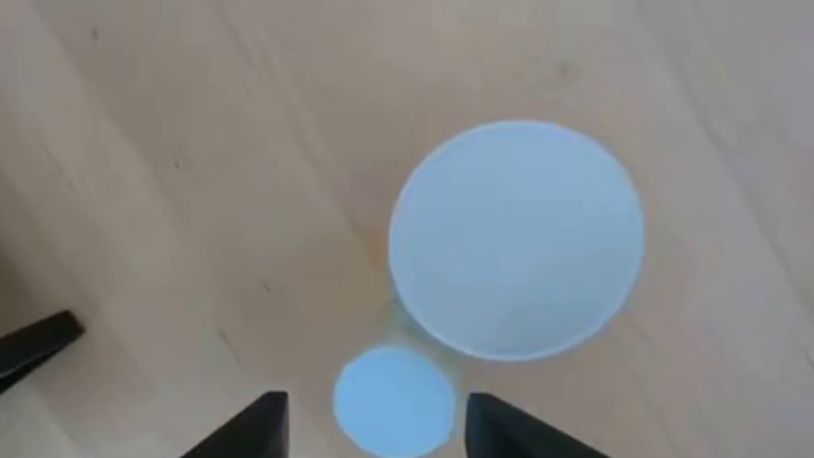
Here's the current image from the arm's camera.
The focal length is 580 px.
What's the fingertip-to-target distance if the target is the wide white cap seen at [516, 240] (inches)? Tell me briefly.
Roughly 1.6in.
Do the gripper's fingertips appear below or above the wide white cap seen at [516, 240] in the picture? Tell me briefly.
The gripper's fingertips appear below the wide white cap seen at [516, 240] in the picture.
